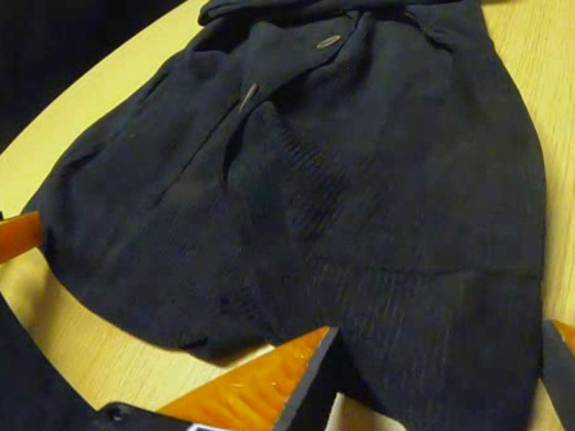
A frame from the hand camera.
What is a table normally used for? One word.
Support
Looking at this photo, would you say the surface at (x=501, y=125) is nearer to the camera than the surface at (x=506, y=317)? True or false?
False.
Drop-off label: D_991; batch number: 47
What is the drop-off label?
The drop-off label is D_991.
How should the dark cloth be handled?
Grip an edge and lift gently.
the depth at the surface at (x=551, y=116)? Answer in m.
0.202
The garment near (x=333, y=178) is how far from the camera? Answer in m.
0.217
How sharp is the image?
The image is somewhat soft and grainy, with little fine detail in the dark areas.
